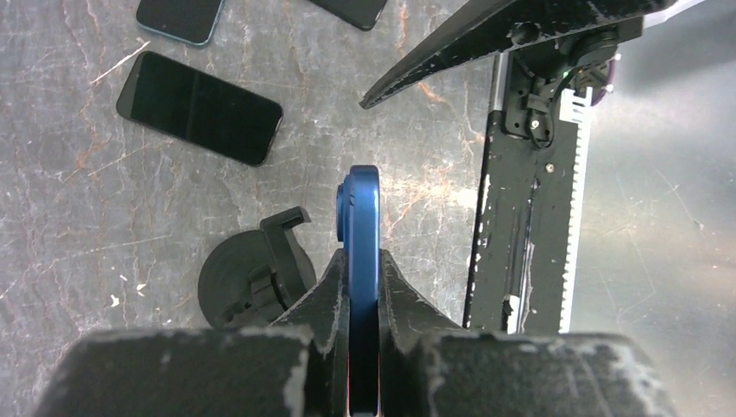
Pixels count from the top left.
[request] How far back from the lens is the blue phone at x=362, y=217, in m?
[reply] 0.092 meters
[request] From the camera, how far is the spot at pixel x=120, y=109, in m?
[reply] 0.353 meters
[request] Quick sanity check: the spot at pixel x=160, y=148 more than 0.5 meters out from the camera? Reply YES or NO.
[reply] NO
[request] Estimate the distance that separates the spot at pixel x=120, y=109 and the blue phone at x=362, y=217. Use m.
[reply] 0.366 meters
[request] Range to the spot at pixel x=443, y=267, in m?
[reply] 0.415 meters
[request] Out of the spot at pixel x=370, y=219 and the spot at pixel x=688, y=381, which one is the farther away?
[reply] the spot at pixel x=688, y=381
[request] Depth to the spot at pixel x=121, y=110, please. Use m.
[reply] 0.353 meters
